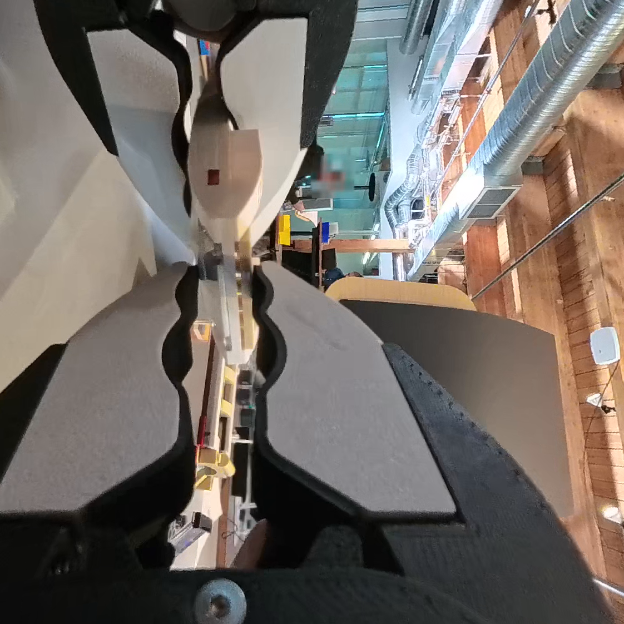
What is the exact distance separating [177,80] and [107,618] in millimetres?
140

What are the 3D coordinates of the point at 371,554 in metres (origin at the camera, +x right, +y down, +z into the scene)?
(0.007, 0.034, 0.067)

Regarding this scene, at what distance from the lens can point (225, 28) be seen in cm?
15.4

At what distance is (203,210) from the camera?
11.5 centimetres

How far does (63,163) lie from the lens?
0.643 feet

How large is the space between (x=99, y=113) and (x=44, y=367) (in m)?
0.10

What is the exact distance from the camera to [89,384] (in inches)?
3.09

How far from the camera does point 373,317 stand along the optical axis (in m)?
0.67

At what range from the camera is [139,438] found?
0.07m

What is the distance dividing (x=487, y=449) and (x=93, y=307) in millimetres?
216

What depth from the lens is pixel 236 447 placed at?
1512mm

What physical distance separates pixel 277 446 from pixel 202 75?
0.48 meters

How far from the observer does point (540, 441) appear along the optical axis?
76.4cm

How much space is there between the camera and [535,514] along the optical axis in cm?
7.1

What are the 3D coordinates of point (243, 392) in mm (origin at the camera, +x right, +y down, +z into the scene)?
(-99, 108, 599)

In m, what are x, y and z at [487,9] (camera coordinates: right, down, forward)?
(1.841, -3.352, 5.298)
